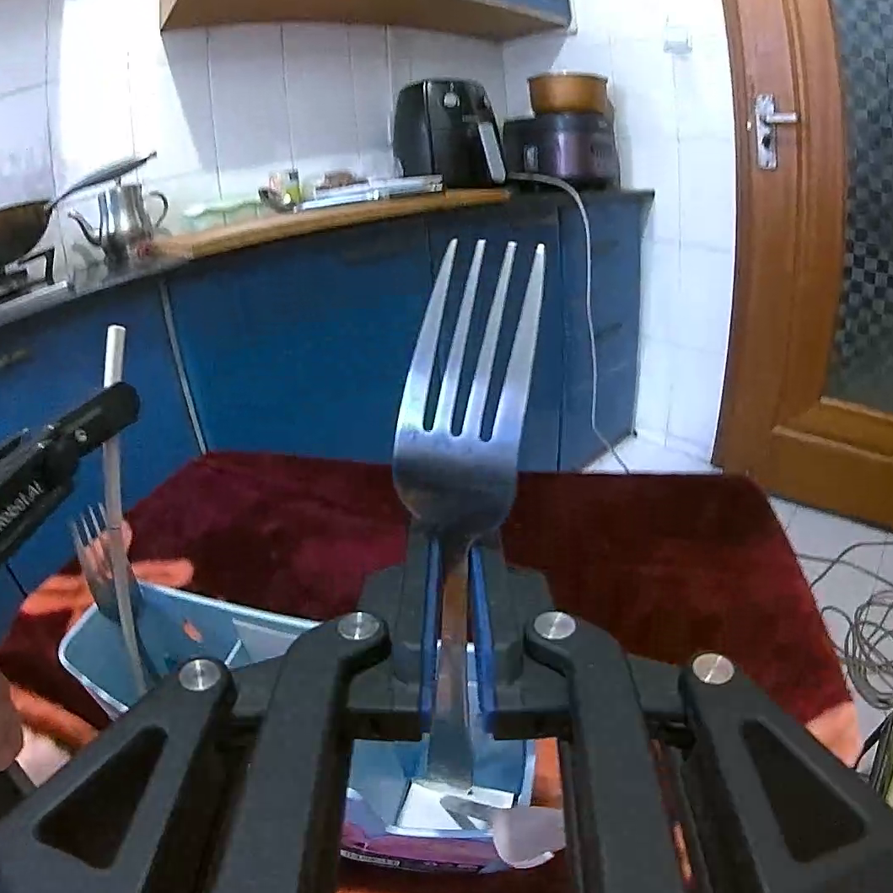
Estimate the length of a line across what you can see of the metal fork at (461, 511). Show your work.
Physical size ≈ 2.3 cm
Opposite edges: (403, 503), (505, 518)
Size in the image = √((505 − 403)² + (518 − 503)²) = 103 px
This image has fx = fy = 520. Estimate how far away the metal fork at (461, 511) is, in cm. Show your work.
Distance = focal length × physical size / size in the image = 520 × 2.3 / 103 = 11.6 cm
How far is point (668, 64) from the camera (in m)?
1.095
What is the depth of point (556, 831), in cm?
11.2
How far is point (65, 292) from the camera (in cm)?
51.7
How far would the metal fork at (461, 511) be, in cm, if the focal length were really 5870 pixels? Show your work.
Distance = focal length × physical size / size in the image = 5870 × 2.3 / 103 = 131.1 cm
